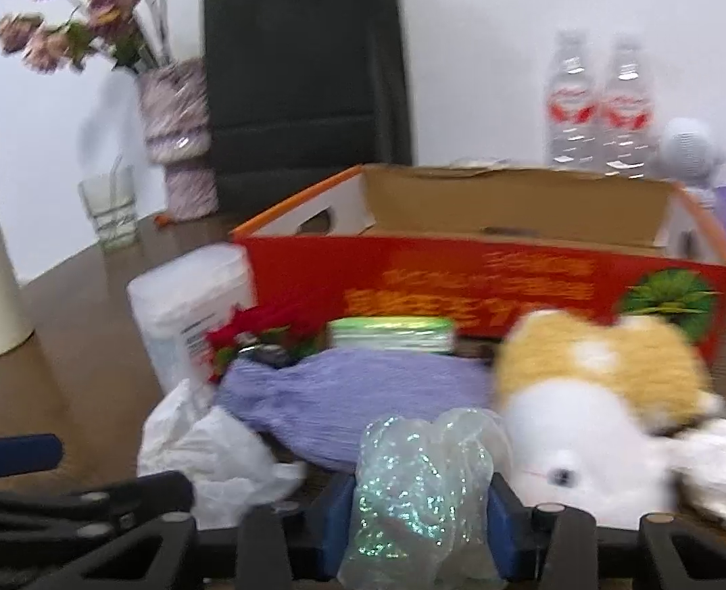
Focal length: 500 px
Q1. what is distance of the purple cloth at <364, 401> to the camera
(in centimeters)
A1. About 21 centimeters from the camera.

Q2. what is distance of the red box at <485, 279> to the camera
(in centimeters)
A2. About 28 centimeters from the camera.

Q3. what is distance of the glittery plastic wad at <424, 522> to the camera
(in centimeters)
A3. About 11 centimeters from the camera.

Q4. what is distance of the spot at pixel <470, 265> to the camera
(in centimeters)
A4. About 28 centimeters from the camera.

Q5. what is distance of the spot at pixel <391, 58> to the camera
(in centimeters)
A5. About 57 centimeters from the camera.

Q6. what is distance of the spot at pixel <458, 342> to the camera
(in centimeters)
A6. About 31 centimeters from the camera.

